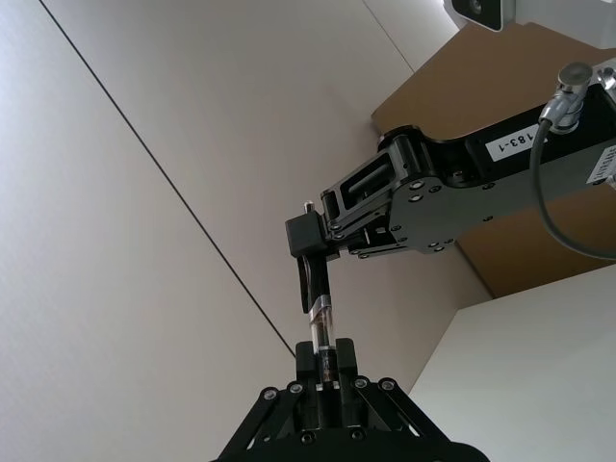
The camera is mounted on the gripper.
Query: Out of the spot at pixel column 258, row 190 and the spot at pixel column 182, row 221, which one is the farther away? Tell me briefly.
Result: Probably the spot at pixel column 258, row 190.
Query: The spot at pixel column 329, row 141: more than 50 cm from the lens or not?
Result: Yes.
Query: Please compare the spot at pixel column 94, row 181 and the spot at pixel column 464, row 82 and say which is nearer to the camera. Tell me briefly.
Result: The spot at pixel column 94, row 181 is closer.
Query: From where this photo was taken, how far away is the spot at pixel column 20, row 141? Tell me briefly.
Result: Depth: 50.8 cm.
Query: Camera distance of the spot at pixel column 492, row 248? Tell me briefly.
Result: Looks like 91.9 cm.
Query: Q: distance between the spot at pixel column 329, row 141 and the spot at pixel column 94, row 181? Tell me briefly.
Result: 49.2 cm or so.
